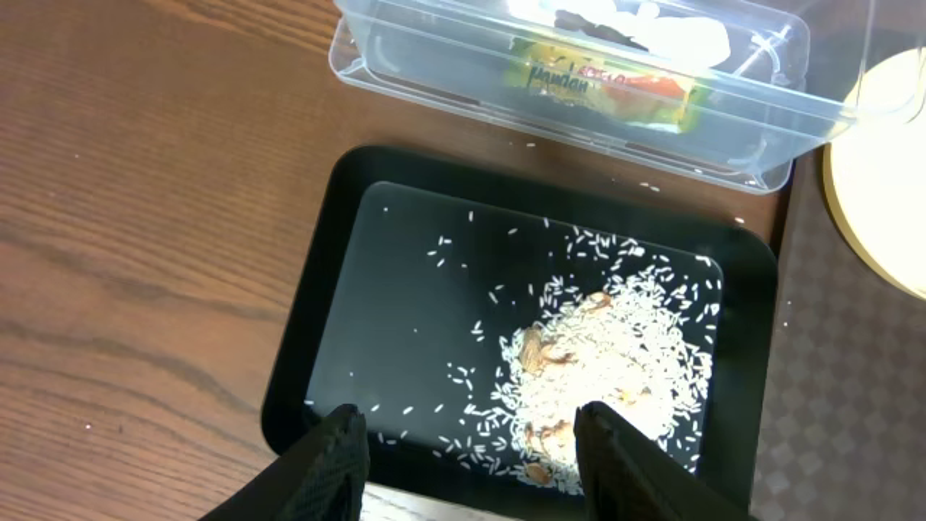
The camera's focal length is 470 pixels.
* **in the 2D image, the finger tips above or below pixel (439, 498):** above
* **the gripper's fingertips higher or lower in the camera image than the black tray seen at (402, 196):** lower
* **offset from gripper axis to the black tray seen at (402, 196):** 4.2 cm to the left, 2.8 cm down
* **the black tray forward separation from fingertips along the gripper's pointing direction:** 23.3 cm
